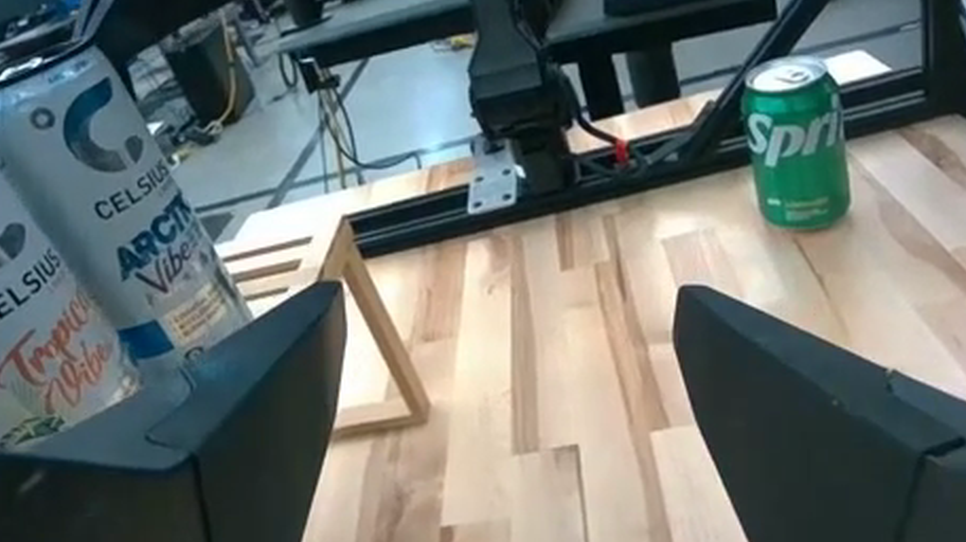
From end to end, how long is the Sprite can? Roughly is fine.
5 inches

